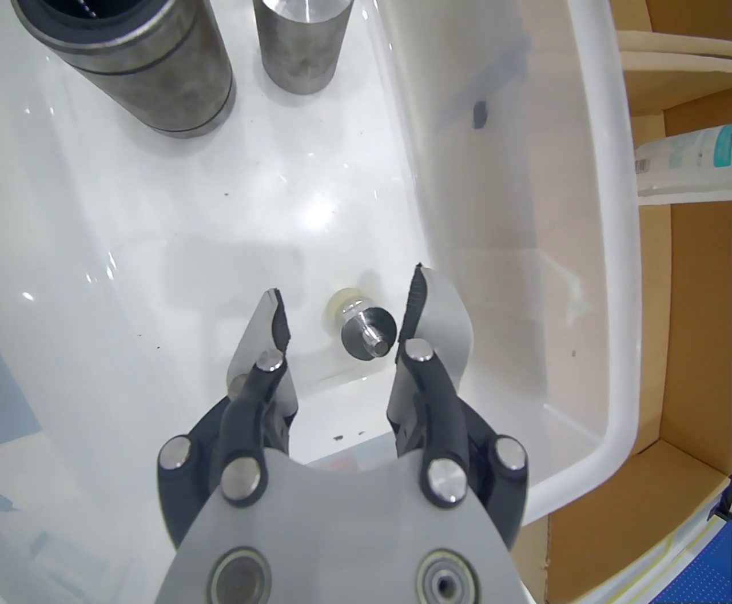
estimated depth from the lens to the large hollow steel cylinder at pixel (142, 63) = 3.1 inches.
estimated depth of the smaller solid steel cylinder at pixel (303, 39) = 3.9 inches.
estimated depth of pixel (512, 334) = 4.8 inches.
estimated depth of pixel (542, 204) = 3.4 inches.
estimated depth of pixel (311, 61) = 4.4 inches.
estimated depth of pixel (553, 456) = 3.8 inches.
